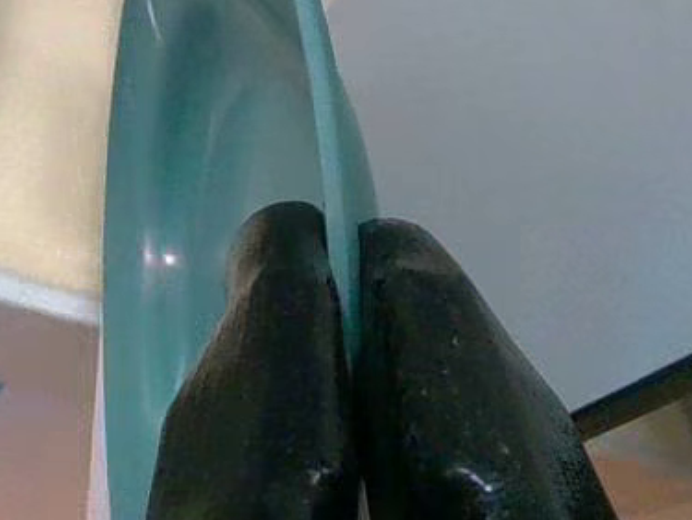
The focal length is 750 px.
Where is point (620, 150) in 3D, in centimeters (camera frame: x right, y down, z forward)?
(5.7, -2.3, 15.9)

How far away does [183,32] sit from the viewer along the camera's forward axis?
0.20 meters

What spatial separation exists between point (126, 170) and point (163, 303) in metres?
0.04

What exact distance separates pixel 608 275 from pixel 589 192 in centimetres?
2.0

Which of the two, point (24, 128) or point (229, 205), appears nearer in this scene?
point (229, 205)

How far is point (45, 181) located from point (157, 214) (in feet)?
0.84

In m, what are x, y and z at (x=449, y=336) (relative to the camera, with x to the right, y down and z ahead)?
(0.009, 0.007, 0.068)

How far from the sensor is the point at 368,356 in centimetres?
7.1

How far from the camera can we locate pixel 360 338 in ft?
0.24

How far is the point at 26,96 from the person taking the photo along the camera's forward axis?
47.0cm

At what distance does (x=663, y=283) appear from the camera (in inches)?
5.59

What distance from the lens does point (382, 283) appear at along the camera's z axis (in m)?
0.07

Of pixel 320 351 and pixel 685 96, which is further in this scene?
pixel 685 96

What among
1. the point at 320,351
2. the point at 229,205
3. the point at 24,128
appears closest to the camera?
the point at 320,351

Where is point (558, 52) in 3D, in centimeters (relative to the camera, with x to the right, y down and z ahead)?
(5.2, -5.1, 18.2)

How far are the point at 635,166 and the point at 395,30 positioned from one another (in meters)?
0.10

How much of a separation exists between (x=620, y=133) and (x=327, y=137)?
98 millimetres

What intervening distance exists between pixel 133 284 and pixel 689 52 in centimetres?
16.1

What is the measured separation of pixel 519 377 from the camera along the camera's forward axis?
0.07 metres

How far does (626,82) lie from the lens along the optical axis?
0.536 feet

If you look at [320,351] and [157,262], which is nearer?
[320,351]

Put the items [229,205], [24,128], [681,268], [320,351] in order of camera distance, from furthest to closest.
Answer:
1. [24,128]
2. [229,205]
3. [681,268]
4. [320,351]

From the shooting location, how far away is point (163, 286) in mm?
224
